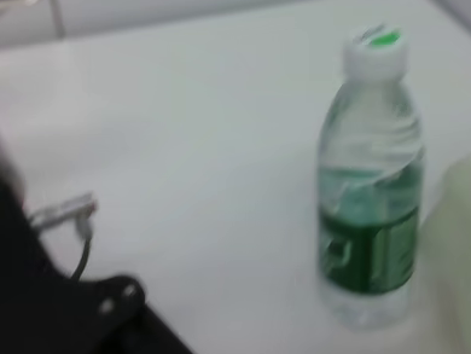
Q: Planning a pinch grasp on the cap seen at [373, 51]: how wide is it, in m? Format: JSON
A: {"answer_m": 0.030}
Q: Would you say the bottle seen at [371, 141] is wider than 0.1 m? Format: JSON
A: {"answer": false}
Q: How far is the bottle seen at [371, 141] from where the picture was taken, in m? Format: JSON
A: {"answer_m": 0.369}
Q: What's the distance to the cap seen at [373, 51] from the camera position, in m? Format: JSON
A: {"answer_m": 0.348}
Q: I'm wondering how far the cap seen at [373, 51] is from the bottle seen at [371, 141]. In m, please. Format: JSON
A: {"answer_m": 0.049}
